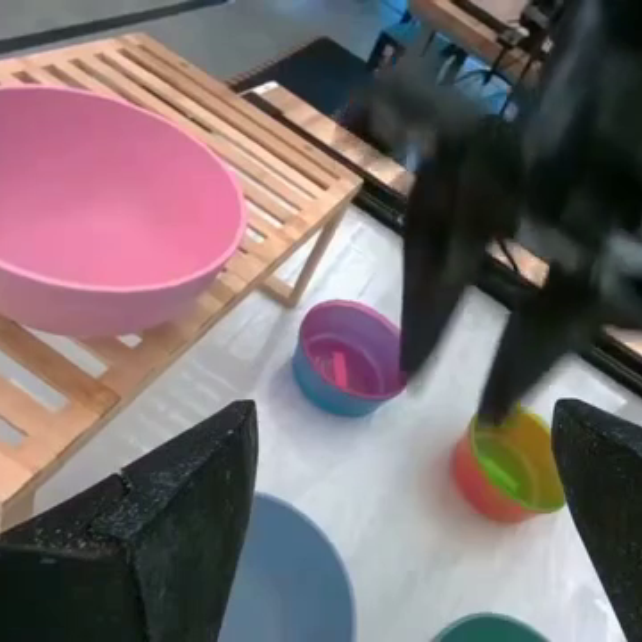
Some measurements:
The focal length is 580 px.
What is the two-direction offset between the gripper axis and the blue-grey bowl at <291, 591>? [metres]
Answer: left by 0.056 m and down by 0.262 m
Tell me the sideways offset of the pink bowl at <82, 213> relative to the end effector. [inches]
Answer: left by 6.6 in
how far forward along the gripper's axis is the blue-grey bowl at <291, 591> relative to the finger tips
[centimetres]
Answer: 22.6 cm
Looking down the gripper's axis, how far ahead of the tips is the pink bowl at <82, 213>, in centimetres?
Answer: 23.9 cm
